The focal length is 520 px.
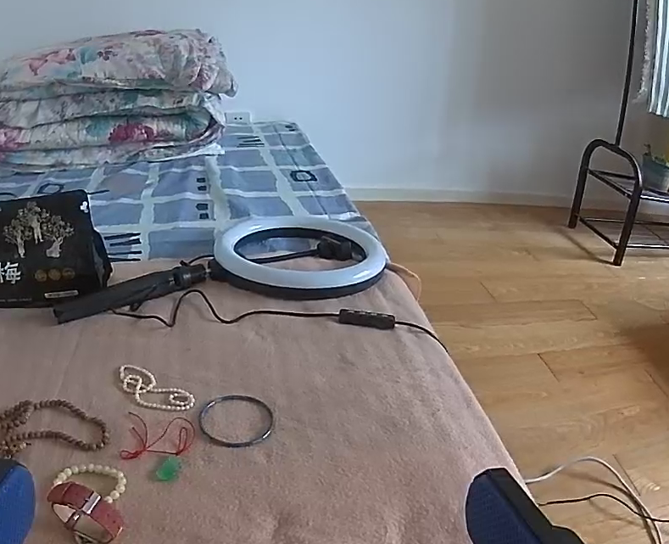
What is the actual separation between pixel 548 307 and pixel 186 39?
1171 millimetres

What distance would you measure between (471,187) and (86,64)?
1481 millimetres

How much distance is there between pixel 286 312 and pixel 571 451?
648mm

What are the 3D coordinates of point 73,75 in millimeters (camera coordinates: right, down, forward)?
(-599, -484, 1068)

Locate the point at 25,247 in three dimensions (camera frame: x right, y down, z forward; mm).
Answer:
(-386, -37, 574)

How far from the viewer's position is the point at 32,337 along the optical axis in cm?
55.1

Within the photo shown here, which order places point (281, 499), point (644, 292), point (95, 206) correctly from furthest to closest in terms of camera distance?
point (644, 292), point (95, 206), point (281, 499)

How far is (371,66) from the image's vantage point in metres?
1.725

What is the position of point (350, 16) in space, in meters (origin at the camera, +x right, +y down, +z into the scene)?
(0.082, -0.864, 1.627)

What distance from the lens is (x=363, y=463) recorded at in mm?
438

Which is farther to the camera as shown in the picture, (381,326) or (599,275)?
(599,275)

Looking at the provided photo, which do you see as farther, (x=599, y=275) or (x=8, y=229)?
(x=599, y=275)

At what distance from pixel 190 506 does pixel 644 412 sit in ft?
3.412

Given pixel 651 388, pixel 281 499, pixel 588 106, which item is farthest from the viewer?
pixel 588 106

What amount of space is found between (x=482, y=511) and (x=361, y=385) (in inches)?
17.18

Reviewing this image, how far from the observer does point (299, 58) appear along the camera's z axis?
166.0 cm

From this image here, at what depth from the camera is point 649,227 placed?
2.022 meters

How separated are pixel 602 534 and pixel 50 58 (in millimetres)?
1533

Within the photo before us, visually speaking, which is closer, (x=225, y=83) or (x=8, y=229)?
(x=8, y=229)

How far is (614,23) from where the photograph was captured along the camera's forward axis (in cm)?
180.3

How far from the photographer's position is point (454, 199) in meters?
2.040

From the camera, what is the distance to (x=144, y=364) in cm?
53.1

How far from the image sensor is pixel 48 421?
43.7 centimetres
